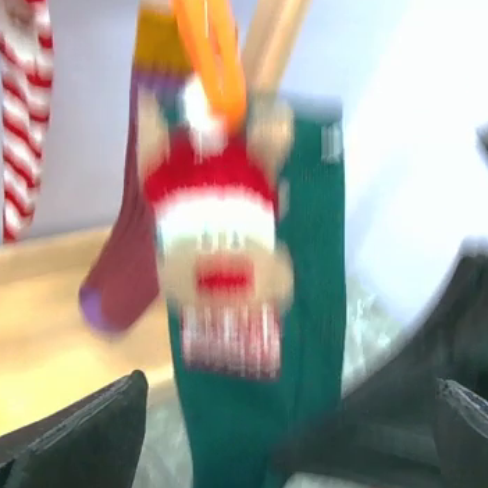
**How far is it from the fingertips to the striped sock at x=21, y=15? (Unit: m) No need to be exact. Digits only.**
0.42

